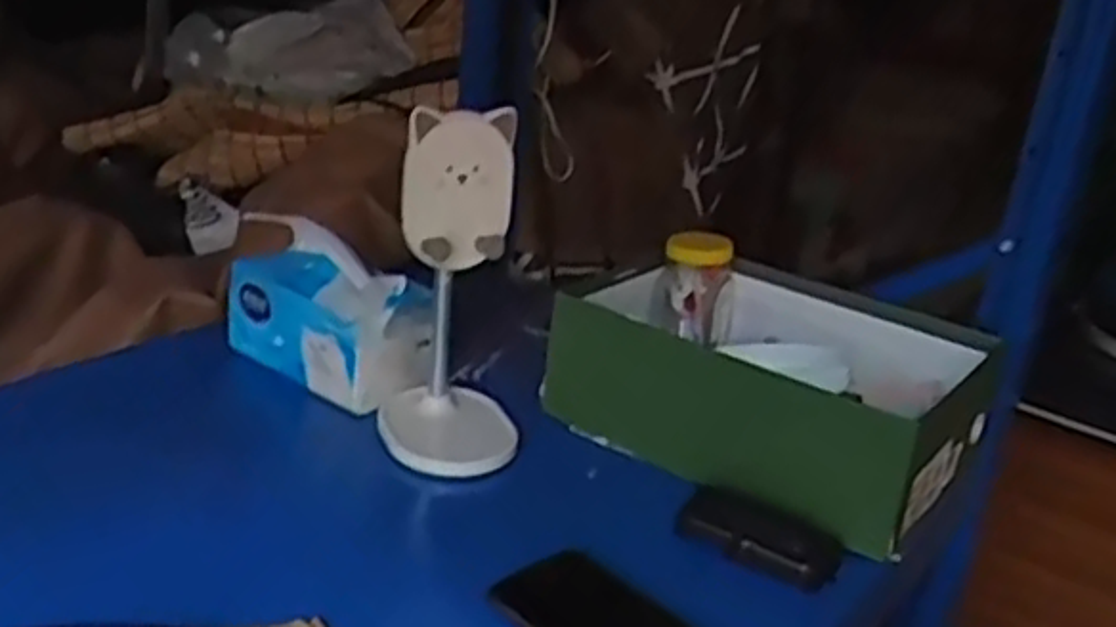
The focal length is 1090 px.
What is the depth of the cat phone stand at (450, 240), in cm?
80.0
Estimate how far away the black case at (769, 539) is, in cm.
74.0
